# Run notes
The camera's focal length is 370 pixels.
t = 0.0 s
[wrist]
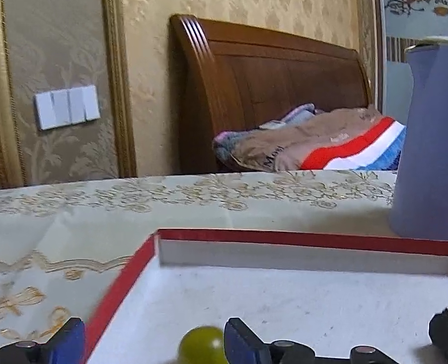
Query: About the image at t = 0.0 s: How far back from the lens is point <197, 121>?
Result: About 118.7 cm
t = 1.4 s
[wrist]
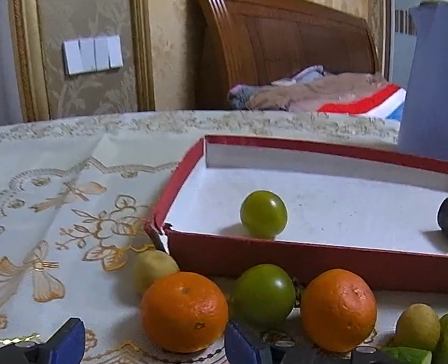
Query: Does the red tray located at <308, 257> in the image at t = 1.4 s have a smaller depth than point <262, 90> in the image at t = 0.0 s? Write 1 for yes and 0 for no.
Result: 1
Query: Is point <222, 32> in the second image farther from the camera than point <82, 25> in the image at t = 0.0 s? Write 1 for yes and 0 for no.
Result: 1
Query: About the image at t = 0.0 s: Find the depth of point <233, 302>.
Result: About 27.9 cm
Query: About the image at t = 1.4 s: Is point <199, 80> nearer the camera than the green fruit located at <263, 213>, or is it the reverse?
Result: The green fruit located at <263, 213>
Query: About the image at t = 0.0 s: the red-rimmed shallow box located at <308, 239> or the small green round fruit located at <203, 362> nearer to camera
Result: The small green round fruit
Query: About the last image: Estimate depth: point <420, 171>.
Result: About 37.8 cm
